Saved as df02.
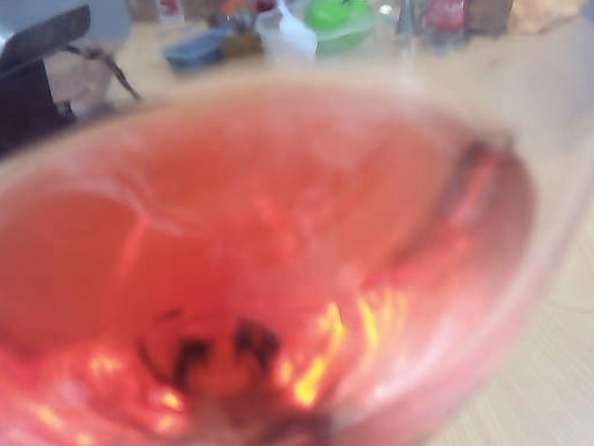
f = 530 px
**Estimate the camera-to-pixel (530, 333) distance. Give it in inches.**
15.1 inches

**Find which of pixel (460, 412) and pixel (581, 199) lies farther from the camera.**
pixel (581, 199)

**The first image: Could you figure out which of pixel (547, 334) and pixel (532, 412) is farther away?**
pixel (547, 334)

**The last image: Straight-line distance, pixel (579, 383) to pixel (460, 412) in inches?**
3.2 inches

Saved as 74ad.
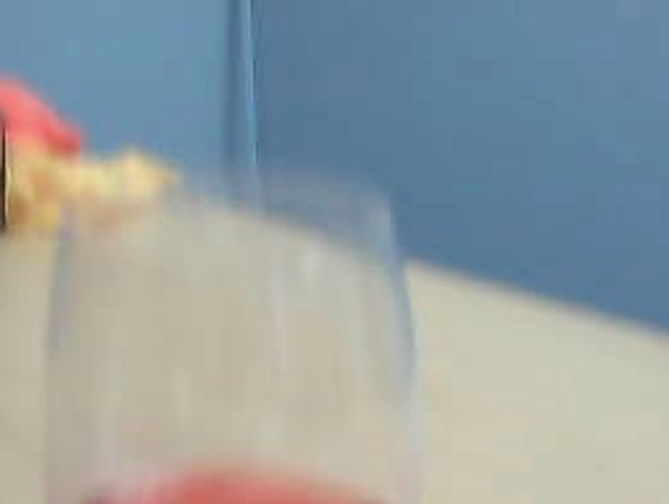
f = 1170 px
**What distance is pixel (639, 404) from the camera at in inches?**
28.0 inches

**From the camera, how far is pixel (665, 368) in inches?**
30.5 inches

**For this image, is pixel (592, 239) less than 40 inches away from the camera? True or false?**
false

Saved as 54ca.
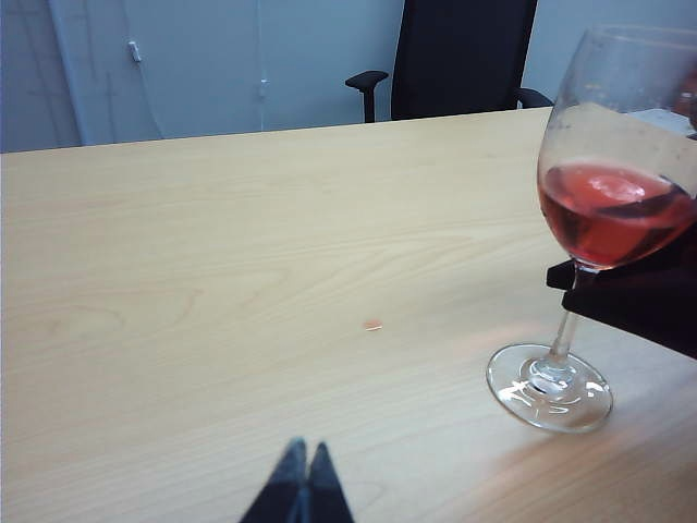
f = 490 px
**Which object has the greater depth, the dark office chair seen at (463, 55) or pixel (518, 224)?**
the dark office chair seen at (463, 55)

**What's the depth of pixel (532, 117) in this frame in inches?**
33.6 inches

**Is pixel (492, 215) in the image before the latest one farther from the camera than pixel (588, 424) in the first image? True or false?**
true

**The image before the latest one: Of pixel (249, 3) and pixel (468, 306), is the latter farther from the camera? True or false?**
false

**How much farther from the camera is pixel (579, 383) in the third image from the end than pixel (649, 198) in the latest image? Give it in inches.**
5.5 inches

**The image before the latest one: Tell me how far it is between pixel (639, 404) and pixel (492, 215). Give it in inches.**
63.4 inches

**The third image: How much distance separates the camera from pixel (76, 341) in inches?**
12.8 inches

